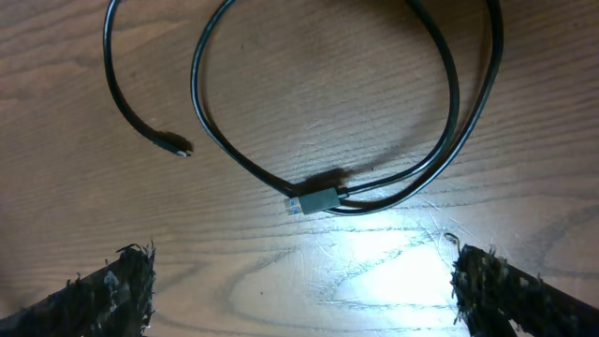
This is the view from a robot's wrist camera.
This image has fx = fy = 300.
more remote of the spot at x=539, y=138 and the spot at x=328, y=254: spot at x=328, y=254
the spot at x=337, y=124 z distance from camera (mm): 198
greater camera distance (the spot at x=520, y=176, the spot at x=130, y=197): spot at x=130, y=197
